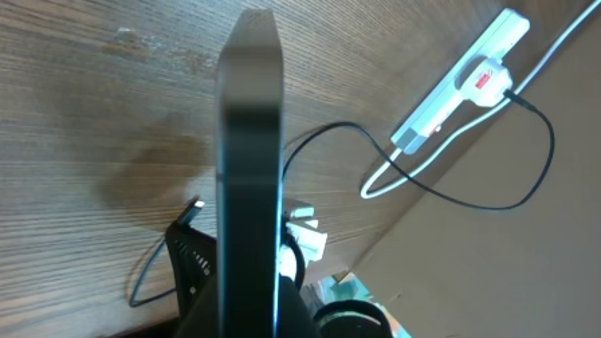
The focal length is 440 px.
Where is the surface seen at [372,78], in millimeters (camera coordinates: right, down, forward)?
(68, -87, 423)

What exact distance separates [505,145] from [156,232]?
75.5 cm

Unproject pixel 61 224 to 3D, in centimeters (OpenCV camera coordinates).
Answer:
(-16.2, 3.8, 28.0)

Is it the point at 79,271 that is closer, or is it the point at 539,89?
the point at 79,271

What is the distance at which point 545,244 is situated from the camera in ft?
2.850

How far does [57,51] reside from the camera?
0.193 metres

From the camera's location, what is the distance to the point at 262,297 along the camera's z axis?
2.52 inches

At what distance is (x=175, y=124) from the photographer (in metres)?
0.284

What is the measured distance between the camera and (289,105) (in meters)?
0.361

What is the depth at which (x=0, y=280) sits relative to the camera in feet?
0.920

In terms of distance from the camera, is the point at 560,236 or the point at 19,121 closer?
the point at 19,121

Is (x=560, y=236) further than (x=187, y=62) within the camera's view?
Yes

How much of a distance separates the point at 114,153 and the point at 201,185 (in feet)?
0.337

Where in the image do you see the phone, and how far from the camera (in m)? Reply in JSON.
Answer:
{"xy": [252, 169], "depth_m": 0.059}

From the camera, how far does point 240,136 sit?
0.187 feet

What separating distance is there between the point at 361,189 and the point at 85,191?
440 millimetres

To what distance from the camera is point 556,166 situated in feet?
2.804

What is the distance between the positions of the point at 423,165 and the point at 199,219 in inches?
18.36
